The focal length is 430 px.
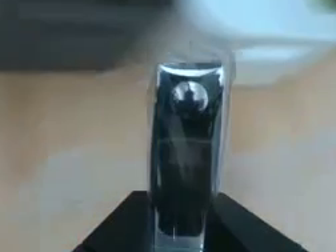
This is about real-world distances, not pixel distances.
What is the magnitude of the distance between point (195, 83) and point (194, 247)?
0.037 meters

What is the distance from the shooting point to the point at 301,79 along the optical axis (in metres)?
0.392

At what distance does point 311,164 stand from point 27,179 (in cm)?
22.4

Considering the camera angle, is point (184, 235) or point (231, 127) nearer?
point (184, 235)

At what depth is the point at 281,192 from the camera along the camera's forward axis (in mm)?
332

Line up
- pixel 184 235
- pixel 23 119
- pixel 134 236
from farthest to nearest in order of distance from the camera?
pixel 23 119 → pixel 184 235 → pixel 134 236

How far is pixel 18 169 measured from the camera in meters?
0.254

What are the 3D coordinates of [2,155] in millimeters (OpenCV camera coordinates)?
(-100, 18, 253)

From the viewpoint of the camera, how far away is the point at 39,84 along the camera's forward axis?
0.925 ft

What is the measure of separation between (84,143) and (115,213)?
196mm

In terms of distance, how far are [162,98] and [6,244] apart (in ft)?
0.604

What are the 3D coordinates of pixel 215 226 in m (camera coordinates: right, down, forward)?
(0.010, 0.021, 0.090)

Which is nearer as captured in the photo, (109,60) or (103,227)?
(103,227)

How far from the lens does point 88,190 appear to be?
268 millimetres

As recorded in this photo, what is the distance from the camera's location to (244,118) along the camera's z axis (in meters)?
0.345

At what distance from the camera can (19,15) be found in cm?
20.9

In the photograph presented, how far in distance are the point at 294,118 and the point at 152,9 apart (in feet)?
0.595

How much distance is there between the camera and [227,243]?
0.084m

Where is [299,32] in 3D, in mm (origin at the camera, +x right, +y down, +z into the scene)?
(101, -72, 342)

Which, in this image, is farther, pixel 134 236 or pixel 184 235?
pixel 184 235

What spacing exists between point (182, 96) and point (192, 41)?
0.180 m

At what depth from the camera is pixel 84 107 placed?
0.290 metres

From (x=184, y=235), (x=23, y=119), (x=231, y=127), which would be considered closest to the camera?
(x=184, y=235)
